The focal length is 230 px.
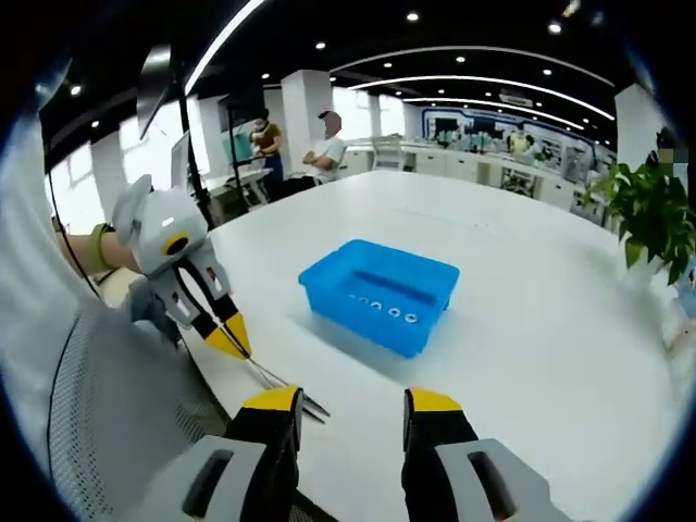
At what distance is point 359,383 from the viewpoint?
0.211 meters

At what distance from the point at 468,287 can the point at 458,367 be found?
145 mm

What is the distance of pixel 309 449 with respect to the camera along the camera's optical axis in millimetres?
156

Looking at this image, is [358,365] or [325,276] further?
[325,276]

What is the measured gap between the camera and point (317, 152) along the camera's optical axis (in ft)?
6.447

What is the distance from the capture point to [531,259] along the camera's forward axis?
0.360 meters

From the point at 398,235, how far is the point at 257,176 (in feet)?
6.565

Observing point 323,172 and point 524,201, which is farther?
point 323,172

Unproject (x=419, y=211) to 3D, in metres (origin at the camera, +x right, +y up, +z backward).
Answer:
(0.185, 0.180, -0.587)

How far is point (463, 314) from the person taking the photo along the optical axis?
0.891 feet

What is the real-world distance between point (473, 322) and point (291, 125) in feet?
14.157

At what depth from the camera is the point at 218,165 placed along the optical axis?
3437 millimetres

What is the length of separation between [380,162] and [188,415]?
126.75 inches

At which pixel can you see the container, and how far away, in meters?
(375, 287), 0.324 meters

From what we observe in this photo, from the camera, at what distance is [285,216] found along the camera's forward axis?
63.4 centimetres

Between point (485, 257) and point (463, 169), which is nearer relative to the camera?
point (485, 257)

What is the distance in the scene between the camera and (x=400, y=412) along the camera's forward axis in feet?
0.592

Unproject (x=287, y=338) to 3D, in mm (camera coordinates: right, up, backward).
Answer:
(-77, -74, -266)
